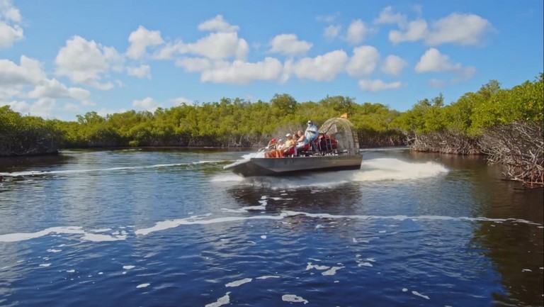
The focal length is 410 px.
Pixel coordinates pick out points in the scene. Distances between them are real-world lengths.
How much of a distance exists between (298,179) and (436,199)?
9.90m

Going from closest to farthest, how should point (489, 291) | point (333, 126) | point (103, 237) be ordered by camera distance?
point (489, 291)
point (103, 237)
point (333, 126)

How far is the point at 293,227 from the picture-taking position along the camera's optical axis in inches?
645

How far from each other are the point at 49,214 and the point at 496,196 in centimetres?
2333

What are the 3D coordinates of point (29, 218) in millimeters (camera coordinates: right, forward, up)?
(-10698, 18266, -2874)

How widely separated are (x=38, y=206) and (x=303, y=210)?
13.5 m

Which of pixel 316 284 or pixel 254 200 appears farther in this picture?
pixel 254 200

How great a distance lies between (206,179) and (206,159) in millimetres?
25116

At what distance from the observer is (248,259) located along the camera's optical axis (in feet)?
40.6

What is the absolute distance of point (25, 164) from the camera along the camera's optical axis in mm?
51781

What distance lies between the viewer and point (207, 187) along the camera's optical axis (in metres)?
28.1

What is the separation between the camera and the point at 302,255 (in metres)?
12.8

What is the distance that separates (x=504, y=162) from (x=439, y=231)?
91.7 feet

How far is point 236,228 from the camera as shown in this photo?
16.3 m

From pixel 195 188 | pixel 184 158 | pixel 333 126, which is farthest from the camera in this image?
pixel 184 158

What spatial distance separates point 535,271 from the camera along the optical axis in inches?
431

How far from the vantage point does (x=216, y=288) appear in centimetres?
1026

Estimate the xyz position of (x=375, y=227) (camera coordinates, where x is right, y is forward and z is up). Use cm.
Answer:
(404, 1622, -288)

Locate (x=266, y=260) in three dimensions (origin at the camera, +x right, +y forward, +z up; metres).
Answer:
(-0.16, 12.31, -3.18)

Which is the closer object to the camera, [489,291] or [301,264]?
[489,291]

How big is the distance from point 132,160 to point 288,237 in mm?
46667

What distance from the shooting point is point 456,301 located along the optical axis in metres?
9.31

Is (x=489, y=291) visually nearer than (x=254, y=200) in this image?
Yes
